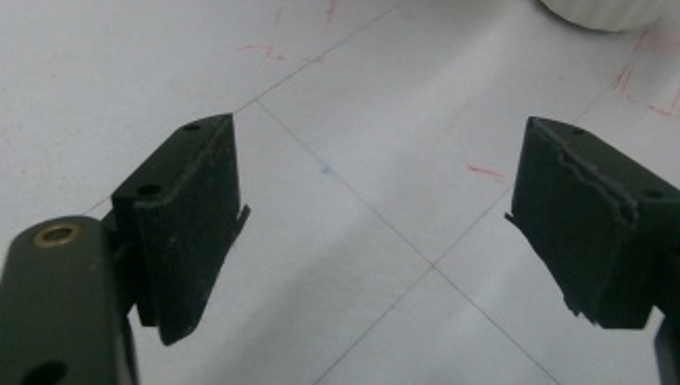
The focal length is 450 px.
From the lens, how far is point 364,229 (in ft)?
0.496

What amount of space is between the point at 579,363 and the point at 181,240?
0.388ft

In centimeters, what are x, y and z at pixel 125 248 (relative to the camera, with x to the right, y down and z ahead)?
(-3.7, 1.0, 7.8)

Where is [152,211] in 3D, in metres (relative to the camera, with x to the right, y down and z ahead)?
(-0.031, 0.003, 0.075)

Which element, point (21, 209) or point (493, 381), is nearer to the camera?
point (493, 381)

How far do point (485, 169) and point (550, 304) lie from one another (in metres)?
0.051

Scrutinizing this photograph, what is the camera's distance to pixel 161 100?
176 millimetres

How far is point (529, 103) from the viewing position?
178mm

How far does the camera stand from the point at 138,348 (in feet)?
0.433

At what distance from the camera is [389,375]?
130 millimetres

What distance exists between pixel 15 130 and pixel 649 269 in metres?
0.199

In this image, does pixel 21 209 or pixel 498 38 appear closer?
pixel 21 209

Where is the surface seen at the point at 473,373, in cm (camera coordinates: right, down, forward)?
(3.8, 5.2, 13.0)

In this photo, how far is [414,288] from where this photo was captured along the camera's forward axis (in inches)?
5.58

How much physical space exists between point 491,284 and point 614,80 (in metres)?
0.108

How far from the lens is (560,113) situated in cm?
17.5

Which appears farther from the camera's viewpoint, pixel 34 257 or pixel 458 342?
pixel 458 342

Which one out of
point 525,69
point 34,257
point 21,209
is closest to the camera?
point 34,257

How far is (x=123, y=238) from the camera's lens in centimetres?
8.0

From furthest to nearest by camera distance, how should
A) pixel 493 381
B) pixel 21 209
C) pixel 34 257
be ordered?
1. pixel 21 209
2. pixel 493 381
3. pixel 34 257

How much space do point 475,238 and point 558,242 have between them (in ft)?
0.198

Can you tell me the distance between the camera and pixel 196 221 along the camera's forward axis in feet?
0.288

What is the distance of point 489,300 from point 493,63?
102 mm
